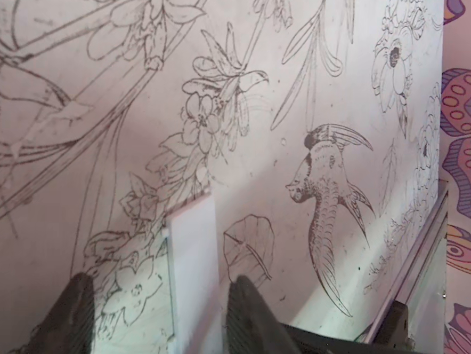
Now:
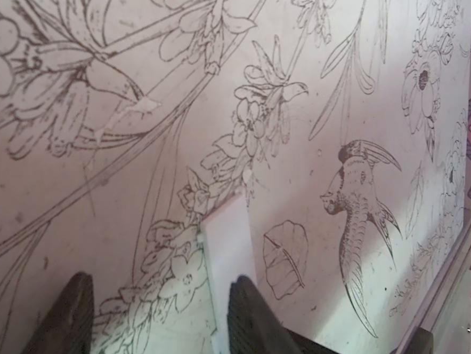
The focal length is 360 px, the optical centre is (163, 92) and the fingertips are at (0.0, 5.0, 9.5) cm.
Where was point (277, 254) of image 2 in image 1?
[240, 250]
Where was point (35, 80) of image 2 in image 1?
out of view
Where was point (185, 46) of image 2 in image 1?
[119, 42]
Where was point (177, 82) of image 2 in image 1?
[111, 82]
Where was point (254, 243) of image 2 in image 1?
[218, 242]
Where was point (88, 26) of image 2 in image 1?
out of view
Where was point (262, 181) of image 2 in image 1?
[219, 178]
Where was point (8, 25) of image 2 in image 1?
out of view
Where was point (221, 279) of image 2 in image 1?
[183, 283]
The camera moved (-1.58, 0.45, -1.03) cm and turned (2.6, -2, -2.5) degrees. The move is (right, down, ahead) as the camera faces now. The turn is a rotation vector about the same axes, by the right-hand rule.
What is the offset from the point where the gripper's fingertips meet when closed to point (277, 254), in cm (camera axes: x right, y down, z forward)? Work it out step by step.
In image 1: (240, 250)
Lens distortion: small
Without the rotation = (240, 250) rotated by (-2.6, 2, 2.5) degrees = (248, 275)
Disparity in x = 248 - 277 = -29 px
Pixels from centre = 248 - 163 = 85 px
Depth = (focal length · move right - pixels from centre · move ahead) / disparity = (360 · (-1.58) - 85 · (-1.03)) / (-29) = (-568.8 - (-87.55)) / (-29) = -481.25 / (-29) = 16.6 cm
Right of the camera ≈ 5.3 cm
Down from the camera ≈ 7.0 cm
From the fingertips = (right, down, depth) - fingertips = (5.3, 7.0, 16.6) - (0.0, 5.0, 9.5) = (5.3, 2.0, 7.1) cm
If I closed now, would that point be between the fingertips? no
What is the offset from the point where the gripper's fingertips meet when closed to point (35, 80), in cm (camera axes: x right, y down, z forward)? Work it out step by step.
In image 1: out of view, so can't triangulate
Depth by eye ≈ 8.6 cm
Right of the camera = (x - centre x) · depth / focal length = (35 - 163) · 8.6 / 360 = -3.1 cm
Down from the camera = (y - centre y) · depth / focal length = (80 - 92) · 8.6 / 360 = -0.3 cm
From the fingertips = (right, down, depth) - fingertips = (-3.1, -0.3, 8.6) - (0.0, 5.0, 9.5) = (-3.1, -5.3, -0.9) cm
If I closed now, would that point be between the fingertips? no
